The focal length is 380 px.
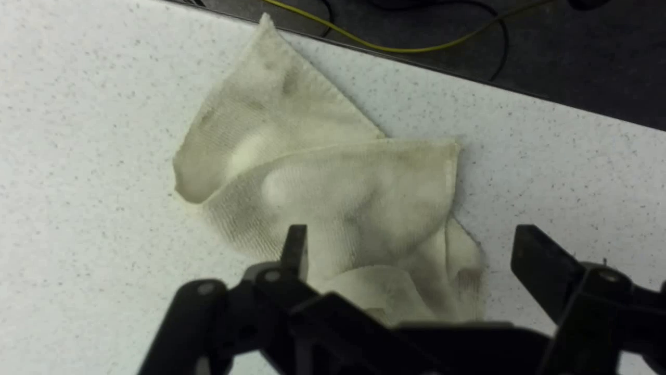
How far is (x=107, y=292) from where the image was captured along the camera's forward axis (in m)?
0.263

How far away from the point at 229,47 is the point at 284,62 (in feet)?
0.136

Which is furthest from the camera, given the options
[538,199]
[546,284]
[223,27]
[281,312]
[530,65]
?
[530,65]

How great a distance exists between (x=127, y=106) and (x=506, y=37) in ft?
3.834

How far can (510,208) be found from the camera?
253 mm

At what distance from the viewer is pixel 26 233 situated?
25.1 cm

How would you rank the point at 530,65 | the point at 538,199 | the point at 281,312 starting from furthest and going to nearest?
the point at 530,65 > the point at 538,199 > the point at 281,312

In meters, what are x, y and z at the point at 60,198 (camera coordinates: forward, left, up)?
(0.246, 0.177, -0.006)

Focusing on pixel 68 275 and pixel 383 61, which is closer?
pixel 383 61

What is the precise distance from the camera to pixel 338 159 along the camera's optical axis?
22.8cm

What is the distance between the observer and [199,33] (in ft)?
0.733

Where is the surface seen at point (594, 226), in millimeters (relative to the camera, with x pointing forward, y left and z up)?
(258, -176, -26)

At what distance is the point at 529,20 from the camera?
3.670 feet

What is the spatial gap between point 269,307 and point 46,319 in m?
0.251

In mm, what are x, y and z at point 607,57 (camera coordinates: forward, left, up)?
(1147, -821, 394)

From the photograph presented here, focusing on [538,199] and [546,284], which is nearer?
[546,284]

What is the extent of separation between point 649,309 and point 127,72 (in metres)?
0.266

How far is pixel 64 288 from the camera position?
10.28 inches

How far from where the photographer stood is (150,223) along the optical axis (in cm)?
25.1

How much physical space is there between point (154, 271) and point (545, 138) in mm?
270

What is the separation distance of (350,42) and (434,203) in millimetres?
1007

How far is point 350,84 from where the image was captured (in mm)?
230

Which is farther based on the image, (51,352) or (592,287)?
(51,352)
